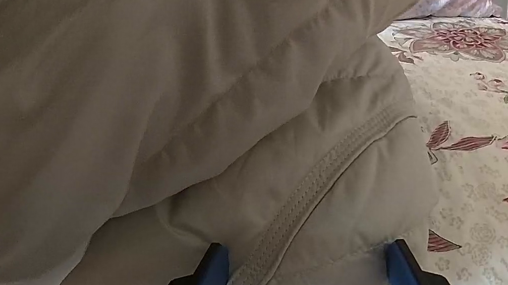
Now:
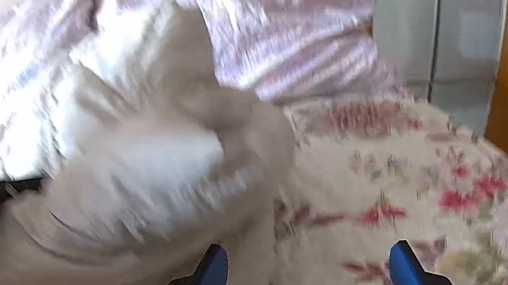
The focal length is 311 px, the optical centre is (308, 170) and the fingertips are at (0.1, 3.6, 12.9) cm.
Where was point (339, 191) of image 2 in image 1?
[476, 111]
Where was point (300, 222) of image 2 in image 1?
[441, 146]
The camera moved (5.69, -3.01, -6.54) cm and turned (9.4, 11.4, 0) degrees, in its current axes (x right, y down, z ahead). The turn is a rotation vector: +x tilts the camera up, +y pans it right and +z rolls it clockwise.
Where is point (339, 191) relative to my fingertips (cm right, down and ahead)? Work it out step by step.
Same point in image 1: (476, 111)
Lens distortion: too large to triangulate
Depth ~ 31.9 cm
Right of the camera = (x - centre x) * depth / focal length = (339 - 308) * 31.9 / 311 = 3.2 cm
Down from the camera = (y - centre y) * depth / focal length = (191 - 170) * 31.9 / 311 = 2.2 cm
Offset = (right, down, depth) - fingertips = (3.2, 2.2, 31.9) - (0.1, 3.6, 12.9) = (3.1, -1.4, 19.0) cm
Between the fingers? no
